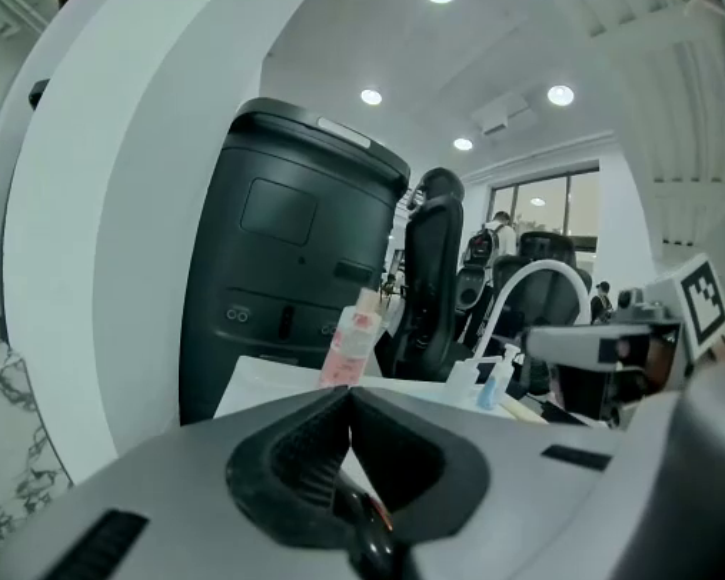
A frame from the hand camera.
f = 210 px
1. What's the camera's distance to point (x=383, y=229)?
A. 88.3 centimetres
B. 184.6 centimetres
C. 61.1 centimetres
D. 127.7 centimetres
C
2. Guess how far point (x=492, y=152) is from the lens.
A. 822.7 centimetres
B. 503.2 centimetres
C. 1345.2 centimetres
B
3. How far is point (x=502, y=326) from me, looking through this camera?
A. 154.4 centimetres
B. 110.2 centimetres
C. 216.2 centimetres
B
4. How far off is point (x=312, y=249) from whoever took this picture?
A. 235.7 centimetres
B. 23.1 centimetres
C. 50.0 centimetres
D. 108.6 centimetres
C
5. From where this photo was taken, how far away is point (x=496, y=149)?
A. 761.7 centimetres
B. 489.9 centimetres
B
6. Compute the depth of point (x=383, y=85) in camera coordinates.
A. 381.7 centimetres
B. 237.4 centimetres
A
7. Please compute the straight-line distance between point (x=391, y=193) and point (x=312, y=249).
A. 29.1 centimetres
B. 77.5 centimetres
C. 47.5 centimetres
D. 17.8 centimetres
A
